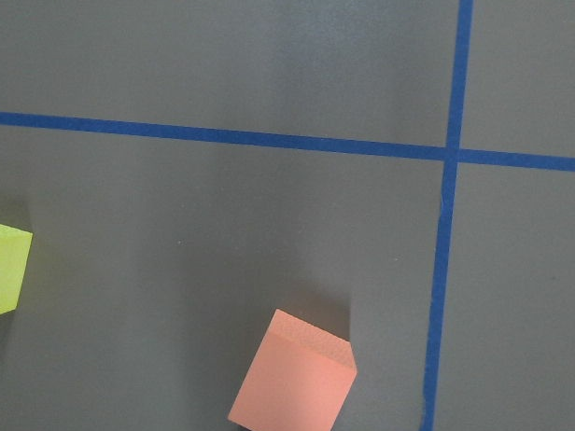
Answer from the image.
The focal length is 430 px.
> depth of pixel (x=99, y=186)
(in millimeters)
I'd estimate 334 millimeters.
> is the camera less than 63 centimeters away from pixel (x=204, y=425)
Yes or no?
Yes
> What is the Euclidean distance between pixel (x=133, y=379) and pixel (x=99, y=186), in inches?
6.0 inches or so.
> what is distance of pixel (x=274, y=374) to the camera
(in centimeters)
Somewhere near 26.5 centimeters.
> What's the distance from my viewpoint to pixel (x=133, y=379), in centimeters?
About 33.6 centimeters from the camera.
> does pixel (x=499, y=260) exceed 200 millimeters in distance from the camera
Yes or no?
Yes
